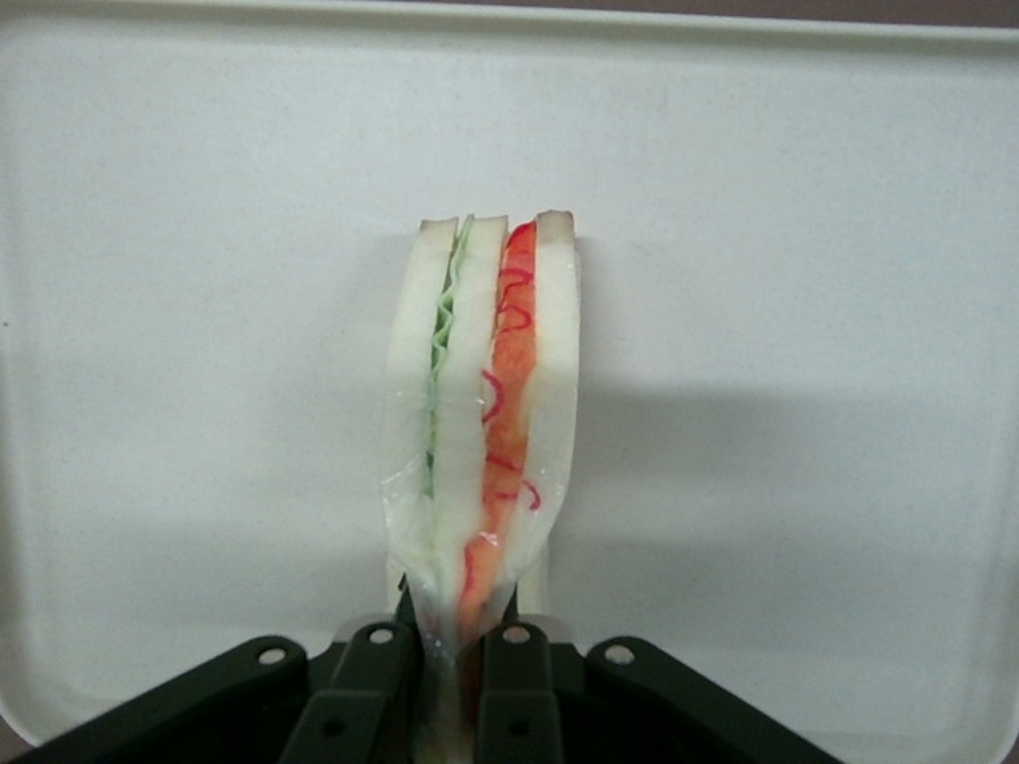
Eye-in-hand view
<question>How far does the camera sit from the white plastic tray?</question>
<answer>217 mm.</answer>
